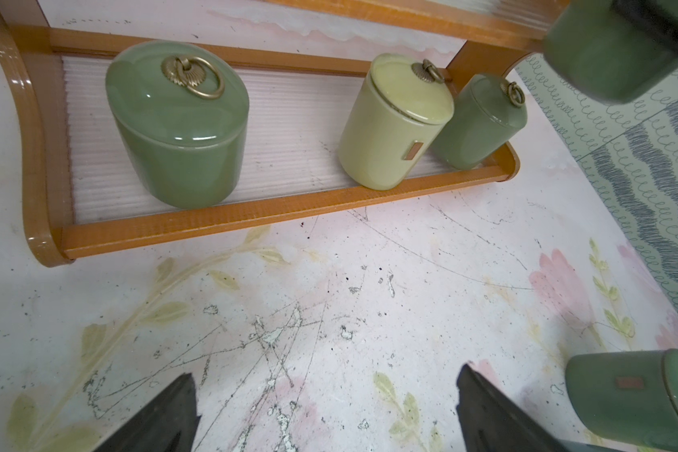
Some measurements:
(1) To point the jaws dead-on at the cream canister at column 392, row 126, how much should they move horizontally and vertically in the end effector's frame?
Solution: right by 2.0 in / up by 2.5 in
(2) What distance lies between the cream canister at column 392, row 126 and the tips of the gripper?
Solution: 7.3 in
